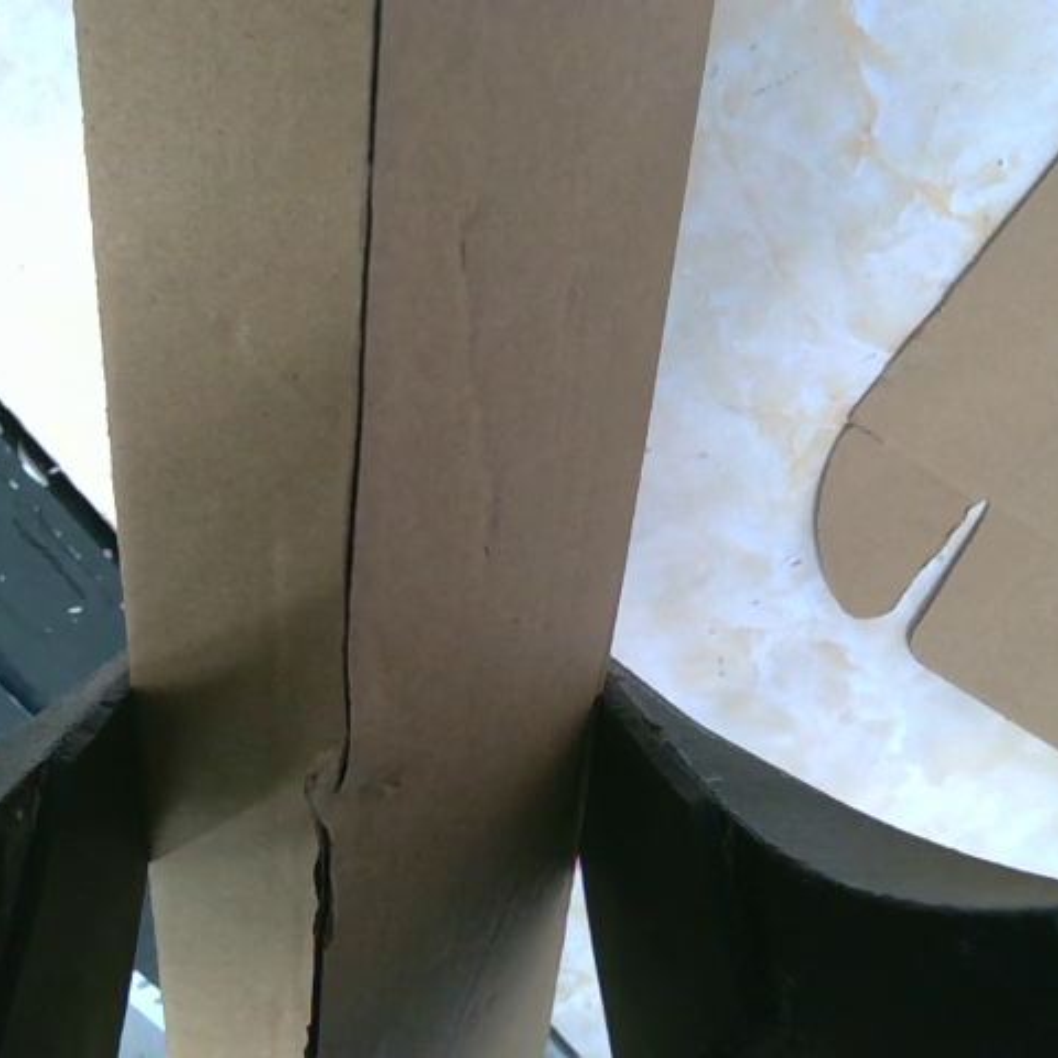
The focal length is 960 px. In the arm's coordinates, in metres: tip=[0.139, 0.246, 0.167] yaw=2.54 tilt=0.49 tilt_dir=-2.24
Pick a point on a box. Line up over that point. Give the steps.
Box: pixel (474, 331)
Spot straight below the gripper: (369, 666)
Gap right in the image ≈ 0.008 m
Gap up in the image ≈ 0.059 m
Image right, in the arm's axes = (cos(yaw), sin(yaw)) = (cos(2.54), sin(2.54)) = (-0.824, 0.566)
Image up, in the arm's axes = (-sin(yaw), cos(yaw)) = (-0.566, -0.824)
Move = gap right · image right + gap up · image up = 0.008 · (-0.824, 0.566) + 0.059 · (-0.566, -0.824) = (-0.040, -0.044) m
Goal = tip + move = (0.139, 0.246) + (-0.040, -0.044) = (0.099, 0.202) m
Distance to move = √((-0.040)² + (-0.044)²) = 0.059 m
Already lined up (within 0.02 m)? 0.059 ≥ 0.02, so no
